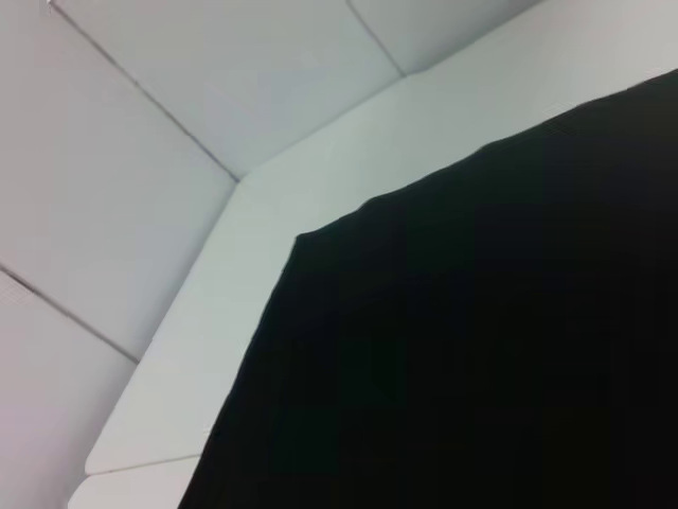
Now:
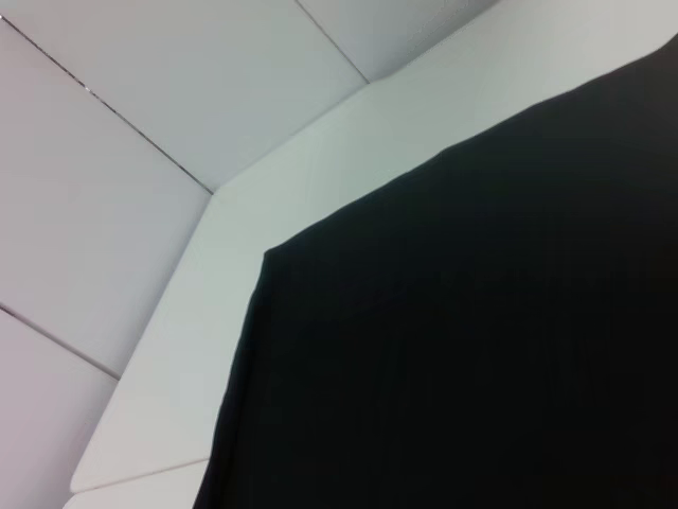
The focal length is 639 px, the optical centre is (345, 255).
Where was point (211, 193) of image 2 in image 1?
[237, 181]
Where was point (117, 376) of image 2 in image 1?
[136, 361]
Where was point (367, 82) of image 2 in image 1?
[402, 75]
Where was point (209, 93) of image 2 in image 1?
[241, 80]
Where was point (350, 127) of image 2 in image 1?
[382, 121]
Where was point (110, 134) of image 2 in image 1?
[140, 116]
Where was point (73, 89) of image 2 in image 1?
[105, 70]
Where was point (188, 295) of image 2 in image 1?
[210, 282]
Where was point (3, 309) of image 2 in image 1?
[27, 287]
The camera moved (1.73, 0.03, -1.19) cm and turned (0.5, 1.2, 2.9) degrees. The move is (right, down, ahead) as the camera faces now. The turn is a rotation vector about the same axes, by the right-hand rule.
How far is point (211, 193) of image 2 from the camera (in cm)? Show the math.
Match in image 1: (237, 181)
Lens distortion: small
Without the rotation = (237, 181) rotated by (-0.5, -1.2, -2.9) degrees = (220, 192)
Shift in x = 220 - 211 = 9 px, too small to triangulate
Depth ≈ 120.9 cm
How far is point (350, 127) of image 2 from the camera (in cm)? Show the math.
Match in image 1: (382, 121)
Lens distortion: small
Without the rotation = (382, 121) rotated by (-0.5, -1.2, -2.9) degrees = (362, 126)
Shift in x = 362 - 350 = 12 px
Pixels from centre = 362 - 345 = 17 px
Depth = (focal length · move right - pixels from centre · move ahead) / shift = (639 · 1.73 - 17 · (-1.19)) / 12 = (1105.47 - (-20.23)) / 12 = 1125.7 / 12 = 93.8 cm
